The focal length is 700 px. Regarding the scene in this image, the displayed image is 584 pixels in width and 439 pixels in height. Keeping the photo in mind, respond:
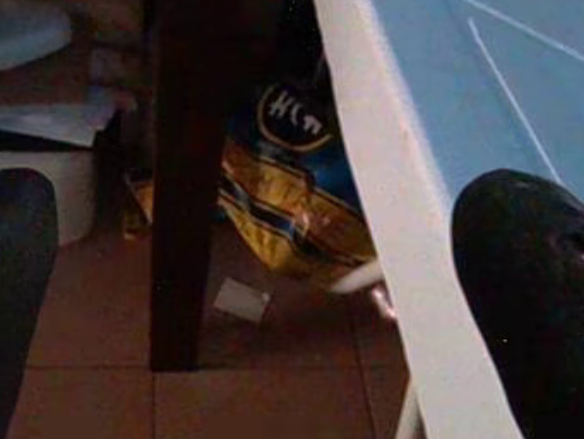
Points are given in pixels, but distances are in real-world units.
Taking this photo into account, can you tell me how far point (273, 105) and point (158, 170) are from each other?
32.0 cm

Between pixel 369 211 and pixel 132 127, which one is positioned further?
pixel 132 127

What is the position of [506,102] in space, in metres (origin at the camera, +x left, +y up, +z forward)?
(-0.060, 0.034, 0.205)

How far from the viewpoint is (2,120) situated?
29.96 inches

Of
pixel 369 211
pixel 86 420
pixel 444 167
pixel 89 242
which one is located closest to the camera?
pixel 444 167

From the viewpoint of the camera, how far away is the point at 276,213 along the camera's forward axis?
0.85 metres

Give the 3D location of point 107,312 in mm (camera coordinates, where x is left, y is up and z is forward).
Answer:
(233, -117, 873)

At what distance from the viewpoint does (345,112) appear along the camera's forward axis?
251 millimetres

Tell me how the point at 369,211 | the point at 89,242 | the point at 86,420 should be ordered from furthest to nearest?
the point at 89,242, the point at 86,420, the point at 369,211

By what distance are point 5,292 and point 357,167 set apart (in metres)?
0.17

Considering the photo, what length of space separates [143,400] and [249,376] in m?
0.13

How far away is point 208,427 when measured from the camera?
81.9cm

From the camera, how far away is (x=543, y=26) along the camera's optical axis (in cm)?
23.5

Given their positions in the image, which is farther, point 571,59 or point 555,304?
point 571,59

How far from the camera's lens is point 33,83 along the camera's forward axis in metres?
0.79

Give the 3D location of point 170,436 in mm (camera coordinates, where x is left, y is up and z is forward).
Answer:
(139, -245, 805)

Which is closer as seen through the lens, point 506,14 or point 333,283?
point 506,14

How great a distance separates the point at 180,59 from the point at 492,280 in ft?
1.41

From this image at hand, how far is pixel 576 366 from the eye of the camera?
0.251 ft

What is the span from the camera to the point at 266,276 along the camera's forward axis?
0.95 m

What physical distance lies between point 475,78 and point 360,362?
72.4 cm

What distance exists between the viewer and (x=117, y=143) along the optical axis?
839mm

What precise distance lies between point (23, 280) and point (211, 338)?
2.666ft
